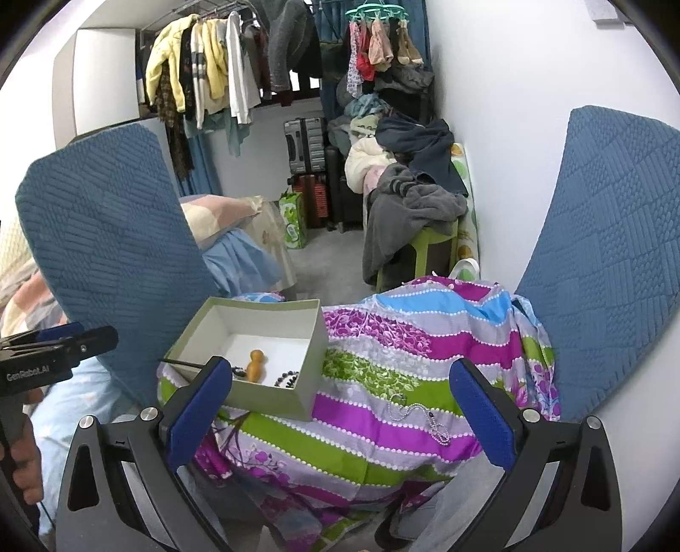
Could you tell me how far apart the striped floral cloth located at (x=383, y=340) and the white wall located at (x=510, y=128) really are in centimeters? 69.7 cm
Could you tell me how far apart the spot at (x=379, y=105) and the pale green box located at (x=272, y=397) really are in centimeters? 164.4 cm
Could you tell me how far apart the spot at (x=350, y=466) and the spot at (x=246, y=156) really are in centimeters? 257.4 cm
Could you tell me how far apart the spot at (x=365, y=178) and the spot at (x=217, y=105) really are in centimeters? 106.6 cm
Could you tell me how far apart the spot at (x=143, y=226) and the spot at (x=432, y=133) really are in centimeters? 121.5 cm
Tell me the distance from the camera to the pale green box located at (x=272, y=397). Report lengths in centimeters. 33.6 cm
Less than 39 cm from the camera: is that where the white wall located at (x=510, y=128) is? Return a boolean. false
Is the striped floral cloth located at (x=383, y=340) more remote from the camera than the spot at (x=246, y=156)? Return a boolean. false
